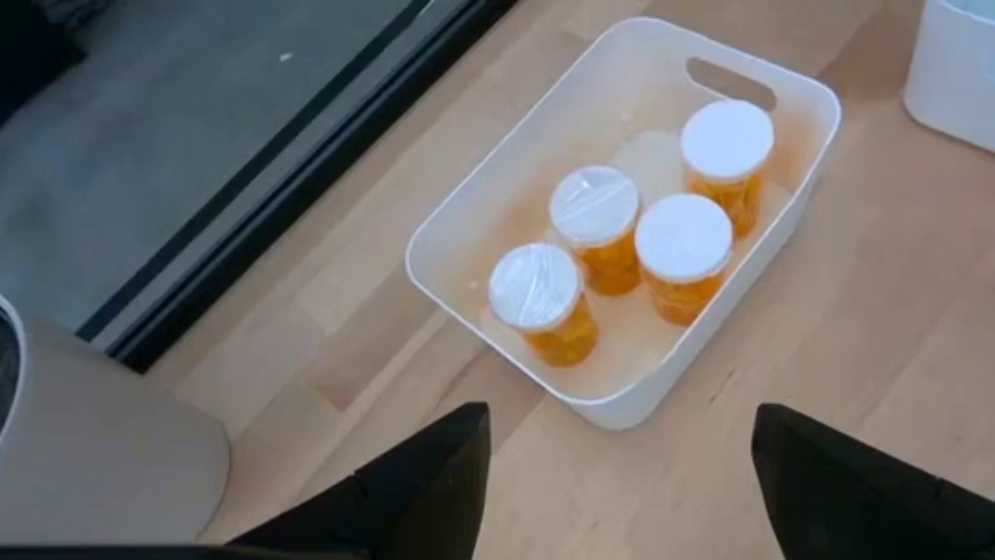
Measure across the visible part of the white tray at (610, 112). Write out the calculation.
True size ~ 21.1 cm
Edges: (506, 357), (747, 54)
Size in pixels = sqrt((747 - 506)**2 + (357 - 54)**2) = 387 px
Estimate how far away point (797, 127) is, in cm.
30.3
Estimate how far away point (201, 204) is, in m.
1.747
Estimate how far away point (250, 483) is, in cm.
36.4
